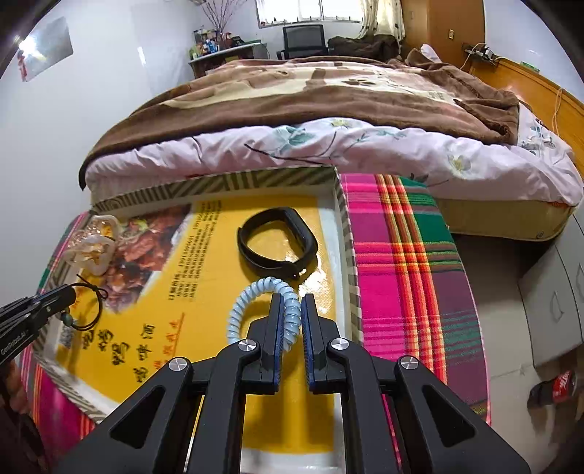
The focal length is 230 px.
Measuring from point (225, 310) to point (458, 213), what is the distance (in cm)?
55.3

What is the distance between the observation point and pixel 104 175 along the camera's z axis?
19.93 inches

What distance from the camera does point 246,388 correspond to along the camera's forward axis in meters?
0.06

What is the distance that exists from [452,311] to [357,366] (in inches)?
4.67

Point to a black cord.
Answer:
(93, 303)

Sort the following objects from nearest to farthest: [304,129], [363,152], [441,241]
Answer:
[441,241], [363,152], [304,129]

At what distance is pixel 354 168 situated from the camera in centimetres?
40.7

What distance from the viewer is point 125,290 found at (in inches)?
6.66

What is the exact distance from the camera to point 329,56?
3.838 feet

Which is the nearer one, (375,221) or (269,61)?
(375,221)

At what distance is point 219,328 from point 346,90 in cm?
76.1

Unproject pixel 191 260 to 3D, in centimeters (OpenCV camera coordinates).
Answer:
(-8.6, 1.3, 18.1)

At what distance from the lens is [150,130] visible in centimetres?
53.7

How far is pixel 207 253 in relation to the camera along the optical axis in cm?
18.4

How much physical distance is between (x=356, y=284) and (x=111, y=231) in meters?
0.23

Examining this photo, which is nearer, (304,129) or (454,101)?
(304,129)

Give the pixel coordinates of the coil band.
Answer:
(256, 299)

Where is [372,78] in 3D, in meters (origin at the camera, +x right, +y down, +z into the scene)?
(0.367, -0.744, 0.753)

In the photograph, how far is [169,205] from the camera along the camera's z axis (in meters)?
0.23
